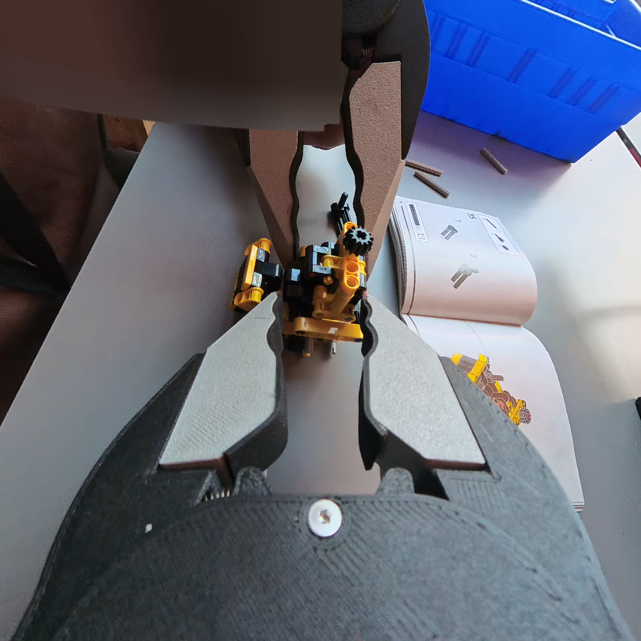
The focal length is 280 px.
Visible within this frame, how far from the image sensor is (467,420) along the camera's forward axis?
0.072m

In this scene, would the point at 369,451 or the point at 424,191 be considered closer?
the point at 369,451

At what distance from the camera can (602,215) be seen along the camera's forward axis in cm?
31.1

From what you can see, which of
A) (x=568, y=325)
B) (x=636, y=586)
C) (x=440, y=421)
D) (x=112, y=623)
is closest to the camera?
(x=112, y=623)

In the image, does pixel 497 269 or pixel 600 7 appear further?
pixel 600 7

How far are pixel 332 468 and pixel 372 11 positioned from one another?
21.3 cm

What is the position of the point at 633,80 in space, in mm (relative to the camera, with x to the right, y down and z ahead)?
(297, -227, 266)

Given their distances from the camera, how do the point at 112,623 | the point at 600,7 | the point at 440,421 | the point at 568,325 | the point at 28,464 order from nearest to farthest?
the point at 112,623
the point at 440,421
the point at 28,464
the point at 568,325
the point at 600,7

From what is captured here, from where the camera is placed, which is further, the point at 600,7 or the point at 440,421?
the point at 600,7

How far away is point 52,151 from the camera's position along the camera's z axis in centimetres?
17.5

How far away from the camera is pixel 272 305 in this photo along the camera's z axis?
0.392 ft

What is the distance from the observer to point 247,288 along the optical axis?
14.3 cm

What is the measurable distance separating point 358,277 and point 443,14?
301mm

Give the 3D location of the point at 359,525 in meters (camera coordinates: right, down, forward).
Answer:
(0.007, 0.035, 0.048)

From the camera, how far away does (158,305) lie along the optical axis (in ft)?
0.552

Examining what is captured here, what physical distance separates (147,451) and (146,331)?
4.54 inches

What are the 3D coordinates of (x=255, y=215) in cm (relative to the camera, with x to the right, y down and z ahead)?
(-4.8, -7.9, 21.4)

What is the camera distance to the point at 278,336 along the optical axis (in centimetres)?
11.7

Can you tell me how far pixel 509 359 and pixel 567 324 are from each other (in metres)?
0.089

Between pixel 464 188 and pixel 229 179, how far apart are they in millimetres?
225

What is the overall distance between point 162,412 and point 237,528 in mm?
39

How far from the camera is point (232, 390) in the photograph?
0.080 meters

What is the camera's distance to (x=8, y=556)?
0.111m
